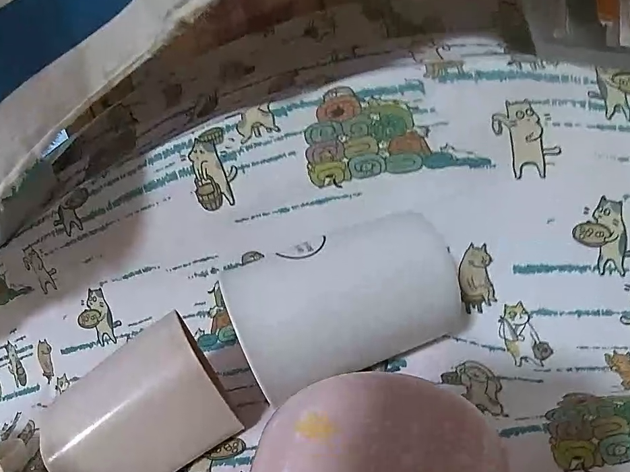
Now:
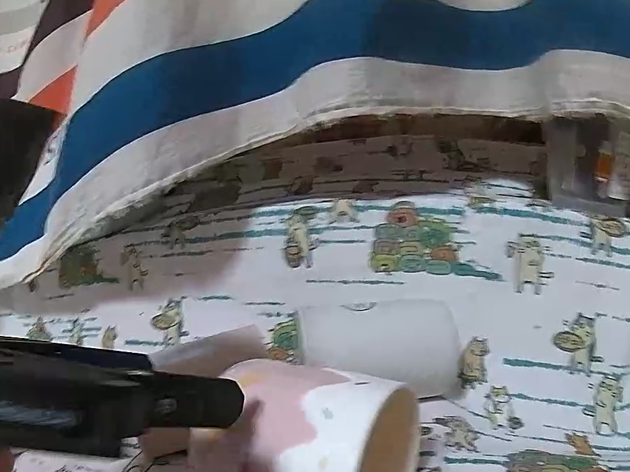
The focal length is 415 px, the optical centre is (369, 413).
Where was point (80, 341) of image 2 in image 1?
[19, 364]
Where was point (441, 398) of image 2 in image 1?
[444, 339]
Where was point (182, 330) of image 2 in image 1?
[114, 321]
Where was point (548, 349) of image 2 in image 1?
[569, 247]
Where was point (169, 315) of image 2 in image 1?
[94, 308]
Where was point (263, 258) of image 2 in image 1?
[176, 210]
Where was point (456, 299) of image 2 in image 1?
[436, 201]
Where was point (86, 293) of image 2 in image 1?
[7, 313]
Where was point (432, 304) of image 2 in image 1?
[407, 219]
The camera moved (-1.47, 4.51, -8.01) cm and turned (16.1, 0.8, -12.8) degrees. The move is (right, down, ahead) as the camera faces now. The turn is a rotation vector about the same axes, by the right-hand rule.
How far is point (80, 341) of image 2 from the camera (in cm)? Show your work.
In image 1: (19, 364)
Lens distortion: too large to triangulate
Depth by eye ≈ 41.1 cm
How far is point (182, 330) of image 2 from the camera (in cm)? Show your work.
In image 1: (114, 321)
Lens distortion: too large to triangulate
Depth by eye ≈ 38.9 cm
